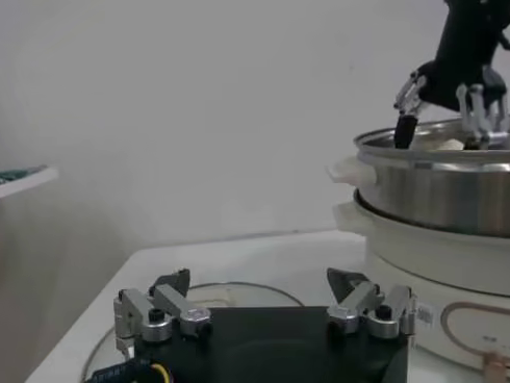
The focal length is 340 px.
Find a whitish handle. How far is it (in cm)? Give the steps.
Pixel: (353, 223)
Opposite edges: (341, 230), (359, 212)
Apparent size = sqrt((359 - 341)**2 + (230 - 212)**2) = 25 px
Physical size ~ 3.1 cm
Depth = focal length * physical size / apparent size = 340 * 3.1 / 25 = 42.2 cm
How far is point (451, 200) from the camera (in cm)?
29.5
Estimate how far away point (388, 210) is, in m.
0.36
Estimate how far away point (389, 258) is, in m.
0.37
